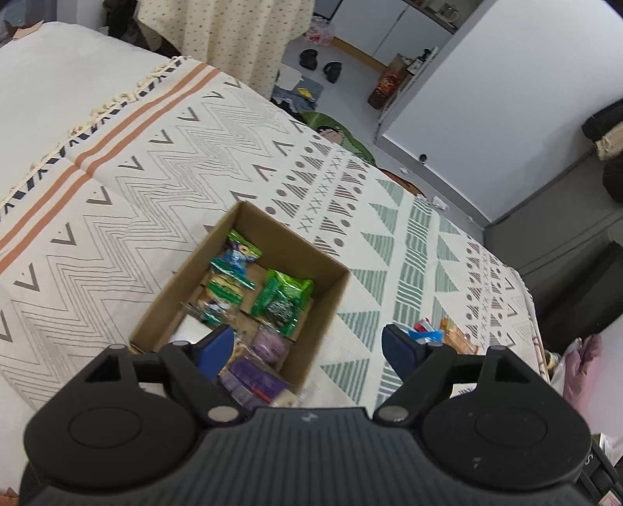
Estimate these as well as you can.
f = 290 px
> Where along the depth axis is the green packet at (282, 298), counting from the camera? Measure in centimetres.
34.0 cm.
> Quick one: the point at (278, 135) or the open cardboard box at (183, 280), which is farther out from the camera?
The point at (278, 135).
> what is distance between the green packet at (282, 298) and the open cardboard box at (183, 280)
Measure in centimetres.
12.0 cm.
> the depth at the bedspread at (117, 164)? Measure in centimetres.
36.9 cm.
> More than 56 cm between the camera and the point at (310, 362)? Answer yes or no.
No.
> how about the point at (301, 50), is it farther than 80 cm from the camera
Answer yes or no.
Yes.
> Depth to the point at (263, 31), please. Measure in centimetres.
59.3 cm.
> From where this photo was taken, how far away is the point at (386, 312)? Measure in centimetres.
44.9 cm.
